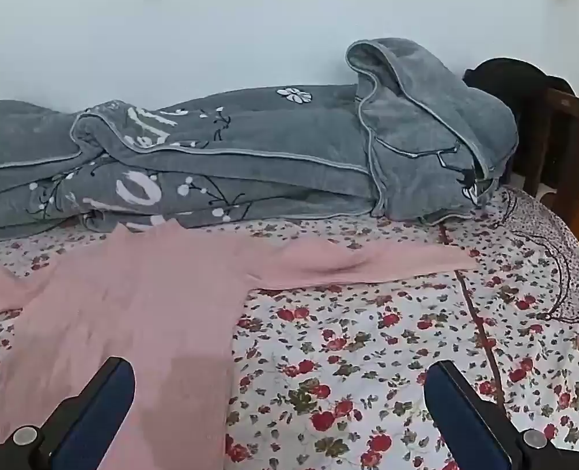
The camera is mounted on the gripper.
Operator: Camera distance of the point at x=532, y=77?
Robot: 59.4 cm
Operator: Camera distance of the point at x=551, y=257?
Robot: 51.3 cm
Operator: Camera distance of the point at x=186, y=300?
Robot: 47.2 cm
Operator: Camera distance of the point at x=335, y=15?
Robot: 81.8 cm
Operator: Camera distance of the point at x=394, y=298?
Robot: 45.3 cm
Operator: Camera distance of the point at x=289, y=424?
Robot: 29.4 cm
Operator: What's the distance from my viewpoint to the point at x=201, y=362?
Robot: 36.5 cm
